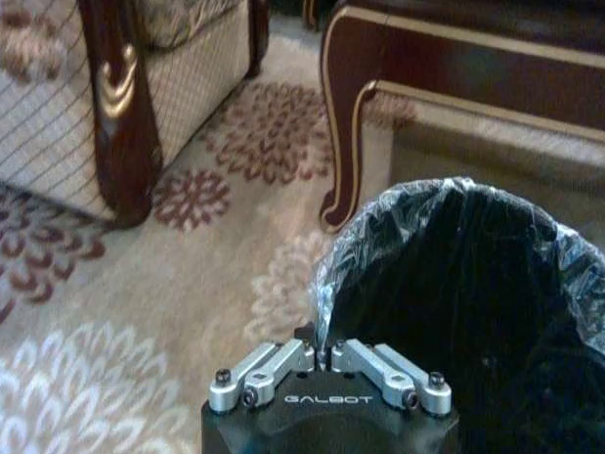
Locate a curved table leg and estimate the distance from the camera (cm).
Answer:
[338,140], 71.9 cm

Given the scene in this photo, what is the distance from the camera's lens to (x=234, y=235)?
0.817 meters

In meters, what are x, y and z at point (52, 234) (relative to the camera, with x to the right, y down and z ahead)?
(-0.610, 0.013, 0.767)

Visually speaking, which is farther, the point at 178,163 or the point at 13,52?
the point at 178,163

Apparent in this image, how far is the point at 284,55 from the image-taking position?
1.588 m

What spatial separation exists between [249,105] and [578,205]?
3.808ft

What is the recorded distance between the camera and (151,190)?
0.815 meters

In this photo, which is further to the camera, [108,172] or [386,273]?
[108,172]

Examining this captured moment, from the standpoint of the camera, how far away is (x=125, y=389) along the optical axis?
56.3 centimetres

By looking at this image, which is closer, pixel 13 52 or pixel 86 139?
pixel 13 52

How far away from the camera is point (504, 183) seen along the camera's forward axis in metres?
1.059

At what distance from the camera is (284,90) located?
135.2cm

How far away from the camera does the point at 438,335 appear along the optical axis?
10.34 inches

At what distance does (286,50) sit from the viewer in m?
1.625

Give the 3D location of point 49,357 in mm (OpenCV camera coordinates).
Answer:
(-473, 183, 586)

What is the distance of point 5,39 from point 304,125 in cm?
85.8

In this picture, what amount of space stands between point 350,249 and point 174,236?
2.258ft

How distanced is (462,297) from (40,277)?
83.0cm
